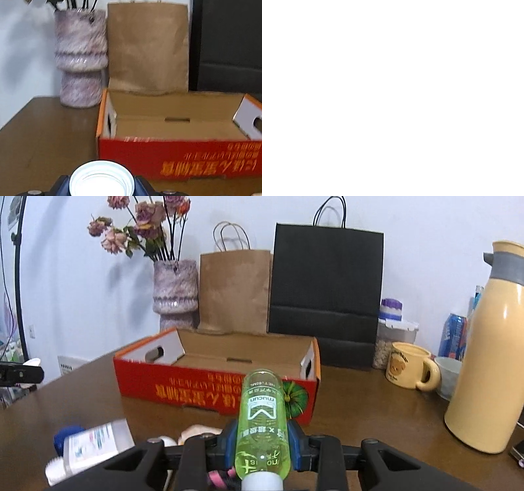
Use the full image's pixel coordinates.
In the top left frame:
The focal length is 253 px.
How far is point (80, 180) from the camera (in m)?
0.144
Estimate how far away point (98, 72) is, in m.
0.622
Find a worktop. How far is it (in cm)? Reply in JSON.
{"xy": [23, 137], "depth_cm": 47.8}
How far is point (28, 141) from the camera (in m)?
0.462
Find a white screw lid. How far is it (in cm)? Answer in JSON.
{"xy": [102, 190], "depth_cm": 14.1}
